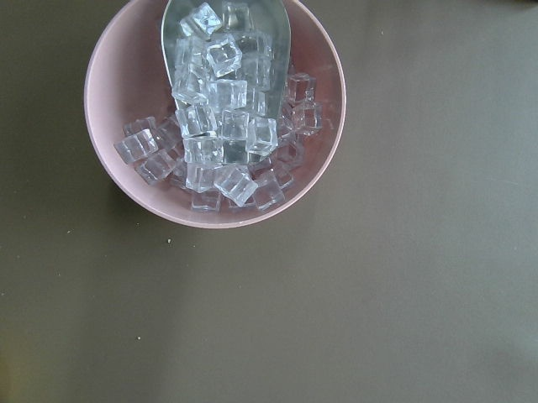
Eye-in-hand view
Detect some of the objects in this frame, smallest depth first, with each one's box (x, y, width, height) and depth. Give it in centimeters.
1. clear ice cube: [208, 79, 39, 34], 29.8 cm
2. clear ice cube: [206, 34, 36, 43], 29.9 cm
3. clear ice cube: [180, 3, 42, 37], 30.0 cm
4. clear ice cube: [246, 117, 32, 39], 30.1 cm
5. clear ice cube: [220, 109, 29, 31], 30.2 cm
6. clear ice cube: [176, 105, 41, 33], 30.2 cm
7. clear ice cube: [214, 165, 44, 42], 30.3 cm
8. clear ice cube: [222, 2, 31, 29], 30.4 cm
9. clear ice cube: [183, 135, 40, 29], 30.6 cm
10. clear ice cube: [237, 54, 35, 37], 30.7 cm
11. clear ice cube: [223, 139, 25, 26], 31.1 cm
12. clear ice cube: [186, 163, 34, 30], 31.2 cm
13. clear ice cube: [253, 170, 32, 41], 31.4 cm
14. clear ice cube: [114, 128, 45, 36], 32.0 cm
15. pink bowl: [84, 0, 261, 228], 33.3 cm
16. clear ice cube: [191, 190, 31, 22], 33.4 cm
17. clear ice cube: [124, 117, 32, 20], 33.5 cm
18. clear ice cube: [135, 149, 41, 36], 33.7 cm
19. clear ice cube: [292, 102, 30, 34], 34.2 cm
20. clear ice cube: [285, 72, 31, 34], 34.4 cm

